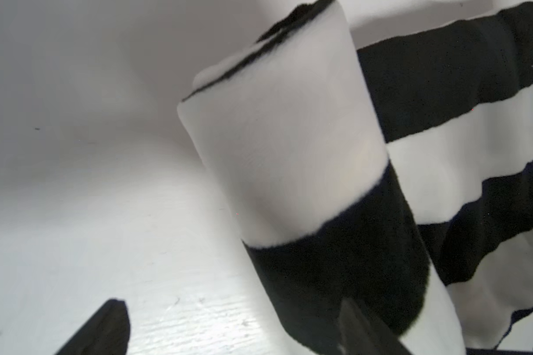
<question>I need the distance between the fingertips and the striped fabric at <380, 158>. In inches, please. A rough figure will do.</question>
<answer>3</answer>
